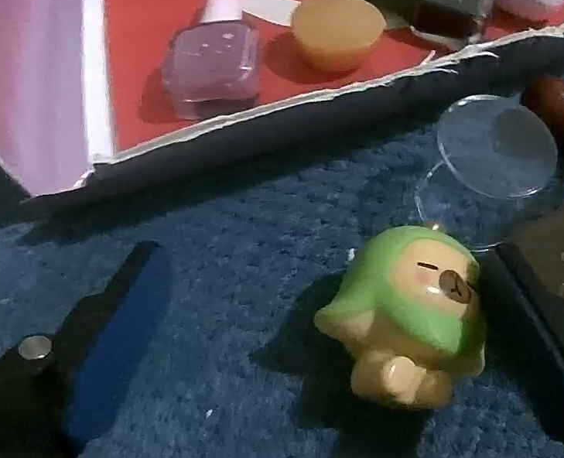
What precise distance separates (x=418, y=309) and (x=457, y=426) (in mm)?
46

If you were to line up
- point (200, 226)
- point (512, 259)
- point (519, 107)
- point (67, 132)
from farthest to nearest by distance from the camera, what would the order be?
point (67, 132) > point (200, 226) > point (519, 107) > point (512, 259)

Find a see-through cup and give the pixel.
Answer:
[493, 147]

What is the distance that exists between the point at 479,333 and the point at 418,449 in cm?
4.0

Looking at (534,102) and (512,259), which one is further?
(534,102)

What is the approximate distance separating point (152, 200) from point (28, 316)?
0.195ft

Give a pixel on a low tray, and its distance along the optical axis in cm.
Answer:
(32, 1), 18.6 cm

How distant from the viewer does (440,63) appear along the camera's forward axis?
132 millimetres

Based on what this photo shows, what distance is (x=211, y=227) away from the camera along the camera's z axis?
15.4cm

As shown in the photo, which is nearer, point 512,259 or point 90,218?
point 512,259

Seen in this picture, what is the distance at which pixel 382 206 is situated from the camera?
154mm

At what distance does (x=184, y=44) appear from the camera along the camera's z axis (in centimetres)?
16.4

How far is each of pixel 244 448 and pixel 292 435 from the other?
0.014 meters

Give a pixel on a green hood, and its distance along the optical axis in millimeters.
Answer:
[408, 321], 103 millimeters

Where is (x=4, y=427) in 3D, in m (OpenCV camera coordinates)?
(-0.041, 0.032, 0.058)

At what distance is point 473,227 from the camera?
0.148 metres

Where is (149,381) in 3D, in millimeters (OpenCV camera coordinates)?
(-38, 46, 131)

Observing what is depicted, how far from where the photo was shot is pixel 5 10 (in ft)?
0.489

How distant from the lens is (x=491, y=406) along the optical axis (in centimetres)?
12.1

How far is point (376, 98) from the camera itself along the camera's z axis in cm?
14.0

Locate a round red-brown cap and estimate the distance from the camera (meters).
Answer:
(553, 104), 0.146 meters
